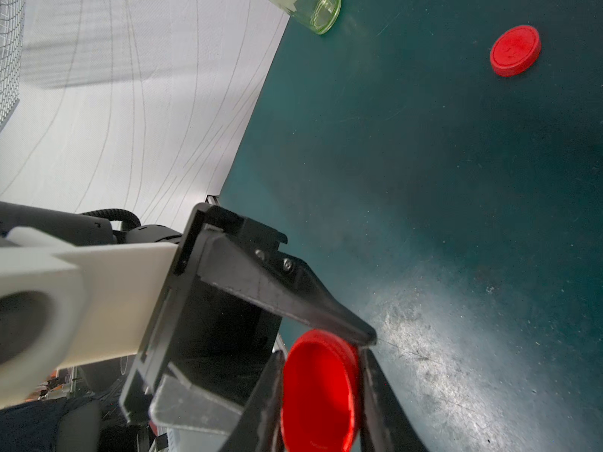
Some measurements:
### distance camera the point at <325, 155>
14.4 inches.

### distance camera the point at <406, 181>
10.6 inches.

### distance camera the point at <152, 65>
17.4 inches.

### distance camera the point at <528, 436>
7.0 inches.

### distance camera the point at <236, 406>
4.0 inches.

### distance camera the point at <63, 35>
15.1 inches.

